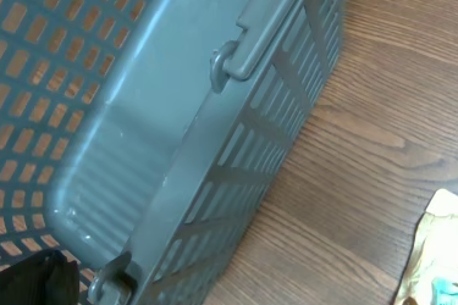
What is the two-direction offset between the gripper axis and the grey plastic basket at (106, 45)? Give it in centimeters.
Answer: Aligning the claw with the grey plastic basket at (106, 45) in the gripper's own frame takes 17.1 cm left and 3.3 cm down.
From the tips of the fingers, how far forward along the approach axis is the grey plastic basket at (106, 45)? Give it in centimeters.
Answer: In the gripper's forward direction, the gap from the tips to the grey plastic basket at (106, 45) measures 36.6 cm.
